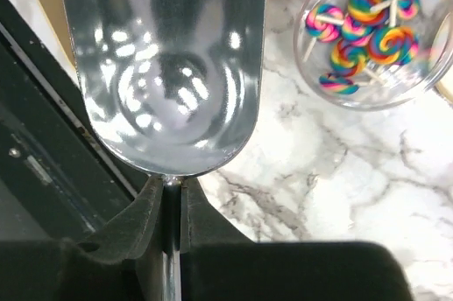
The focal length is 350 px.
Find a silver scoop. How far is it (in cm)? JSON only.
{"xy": [164, 0], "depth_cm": 11.0}
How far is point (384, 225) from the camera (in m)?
0.276
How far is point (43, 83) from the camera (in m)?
0.339
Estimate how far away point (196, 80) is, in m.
0.120
